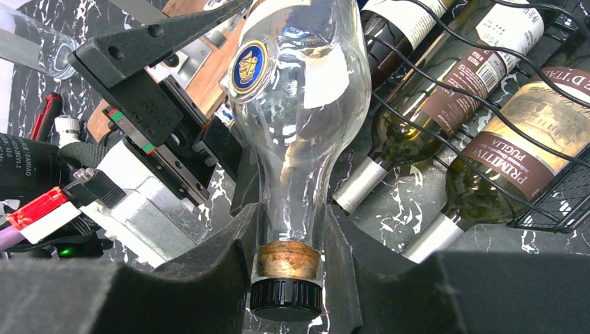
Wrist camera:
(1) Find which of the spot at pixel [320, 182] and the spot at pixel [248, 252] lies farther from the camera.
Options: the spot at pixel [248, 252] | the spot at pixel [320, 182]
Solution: the spot at pixel [320, 182]
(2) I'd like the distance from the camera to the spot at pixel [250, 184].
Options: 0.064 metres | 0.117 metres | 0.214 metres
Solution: 0.214 metres
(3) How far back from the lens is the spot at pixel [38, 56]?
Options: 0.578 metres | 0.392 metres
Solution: 0.578 metres
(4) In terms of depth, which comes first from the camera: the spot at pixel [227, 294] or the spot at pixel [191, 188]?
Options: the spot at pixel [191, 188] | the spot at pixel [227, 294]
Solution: the spot at pixel [227, 294]
